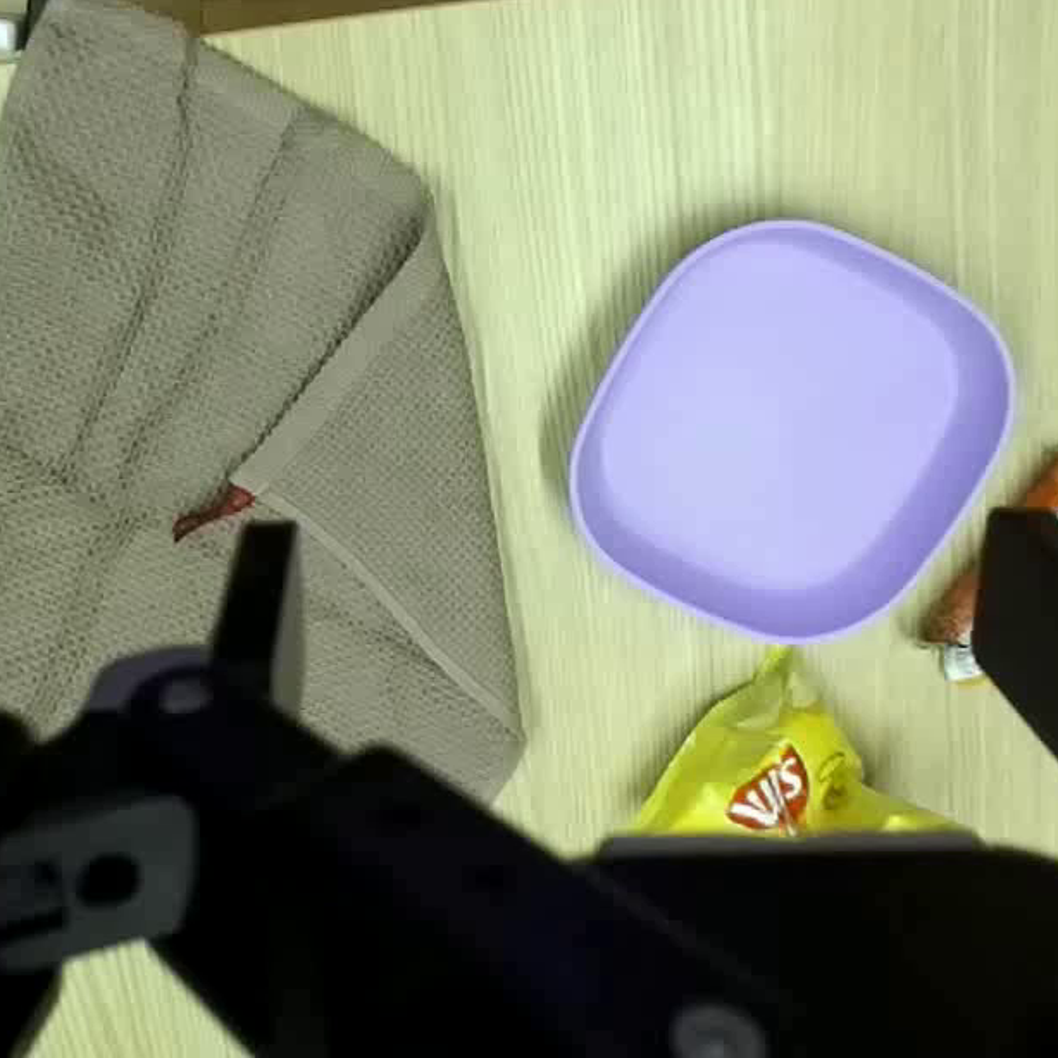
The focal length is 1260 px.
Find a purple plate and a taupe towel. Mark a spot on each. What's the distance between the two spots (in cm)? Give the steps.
Purple plate: at (802, 405), depth: about 59.2 cm
Taupe towel: at (197, 348), depth: about 56.6 cm
Difference in the image plane: about 28.2 cm
Depth difference = 59.2 - 56.6 = 2.6 cm
Straight-line distance = sqrt(difference in the image plane^2 + depth difference^2) = sqrt(28.2^2 + 2.6^2) = 28.3 cm
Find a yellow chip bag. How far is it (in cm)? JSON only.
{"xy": [764, 771], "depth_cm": 59.7}
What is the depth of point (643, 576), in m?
0.589
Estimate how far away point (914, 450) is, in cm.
60.2
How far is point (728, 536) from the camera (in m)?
0.610
